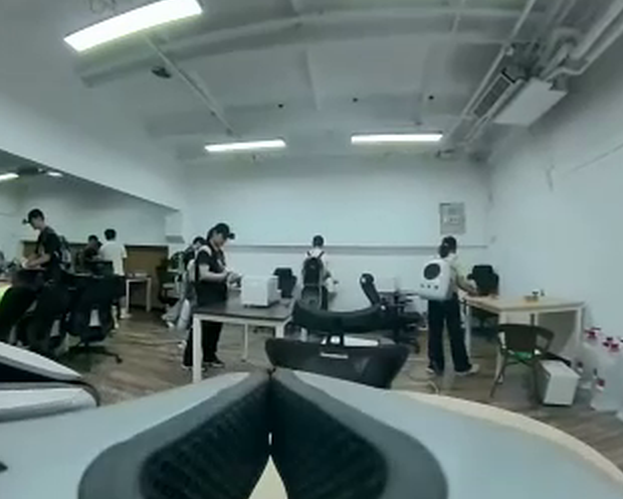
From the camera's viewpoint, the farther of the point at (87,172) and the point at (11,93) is the point at (87,172).
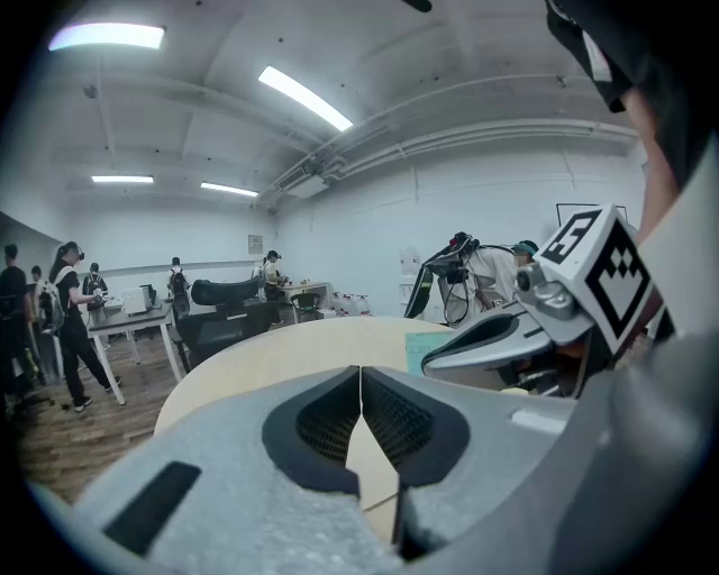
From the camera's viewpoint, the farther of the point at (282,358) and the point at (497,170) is the point at (497,170).
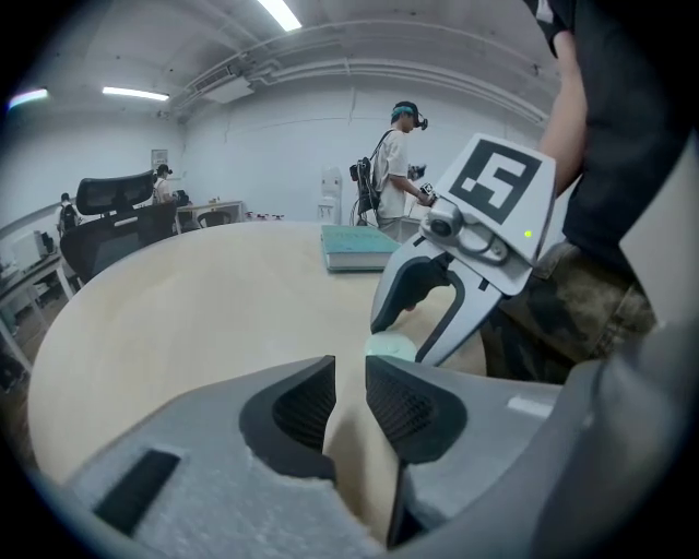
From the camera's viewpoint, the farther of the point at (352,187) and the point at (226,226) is the point at (352,187).
